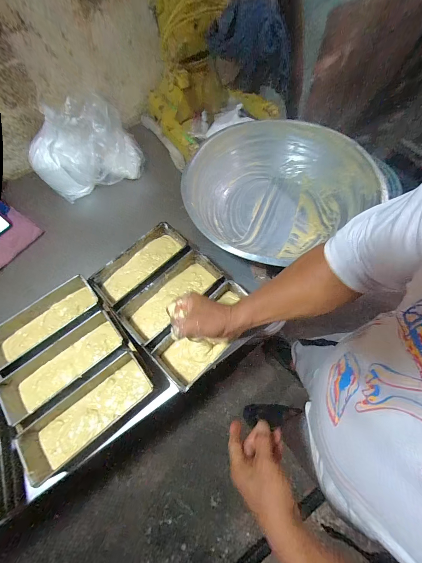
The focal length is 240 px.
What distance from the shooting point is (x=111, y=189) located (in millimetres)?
782

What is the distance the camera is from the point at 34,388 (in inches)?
19.72

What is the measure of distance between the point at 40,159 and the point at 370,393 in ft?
2.999

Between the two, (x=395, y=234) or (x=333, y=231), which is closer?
(x=395, y=234)

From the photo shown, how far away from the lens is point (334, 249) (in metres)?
0.355

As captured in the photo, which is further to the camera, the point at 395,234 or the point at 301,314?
the point at 301,314

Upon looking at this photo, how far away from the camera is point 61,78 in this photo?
0.739 m

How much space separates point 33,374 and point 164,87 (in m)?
0.957

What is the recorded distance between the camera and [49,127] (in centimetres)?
66.9

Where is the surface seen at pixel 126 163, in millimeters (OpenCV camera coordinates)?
(-263, -364, 747)

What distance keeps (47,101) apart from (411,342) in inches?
42.18

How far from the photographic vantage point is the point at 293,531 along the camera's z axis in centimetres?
28.9

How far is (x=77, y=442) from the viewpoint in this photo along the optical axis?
44.9cm

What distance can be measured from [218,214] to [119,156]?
354 millimetres

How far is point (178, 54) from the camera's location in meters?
0.727

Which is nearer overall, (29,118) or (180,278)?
(180,278)

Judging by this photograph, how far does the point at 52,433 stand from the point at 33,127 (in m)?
0.889

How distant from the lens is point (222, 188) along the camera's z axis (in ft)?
2.374

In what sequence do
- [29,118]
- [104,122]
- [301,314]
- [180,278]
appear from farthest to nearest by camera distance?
[29,118]
[104,122]
[180,278]
[301,314]

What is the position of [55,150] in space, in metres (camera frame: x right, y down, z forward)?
(-0.434, -0.365, 0.672)

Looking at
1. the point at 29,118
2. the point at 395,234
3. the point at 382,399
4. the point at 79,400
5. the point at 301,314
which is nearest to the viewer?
the point at 382,399

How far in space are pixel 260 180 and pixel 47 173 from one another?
643mm

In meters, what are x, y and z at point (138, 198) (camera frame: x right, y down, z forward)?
(-0.245, -0.281, 0.814)
